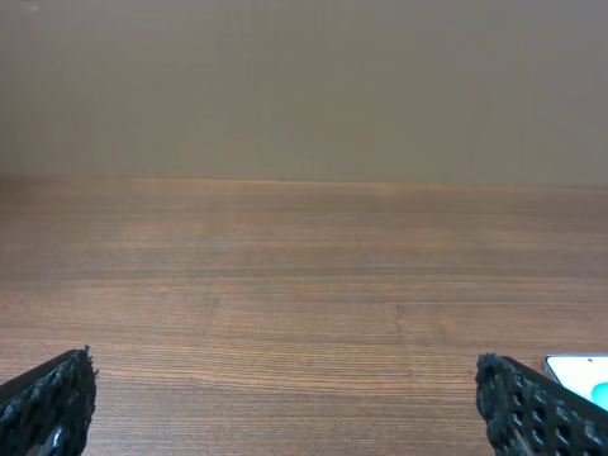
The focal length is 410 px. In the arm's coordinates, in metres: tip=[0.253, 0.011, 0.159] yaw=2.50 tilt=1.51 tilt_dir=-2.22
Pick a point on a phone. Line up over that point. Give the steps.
Phone: pixel (607, 379)
Where the gripper would land: below the picture
Gap right in the picture ≈ 0.232 m
Gap up in the picture ≈ 0.139 m
Picture right, in the arm's axes = (cos(yaw), sin(yaw)) = (cos(2.50), sin(2.50)) = (-0.801, 0.598)
Picture up, in the arm's axes = (-sin(yaw), cos(yaw)) = (-0.598, -0.801)
Move = gap right × picture right + gap up × picture up = 0.232 × (-0.801, 0.598) + 0.139 × (-0.598, -0.801) = (-0.269, 0.027) m
Target = tip + move = (0.253, 0.011) + (-0.269, 0.027) = (-0.016, 0.038) m
Length of the move = √((-0.269)² + 0.027²) = 0.270 m
Lined up before moving (within 0.02 m)? 0.270 ≥ 0.02, so no
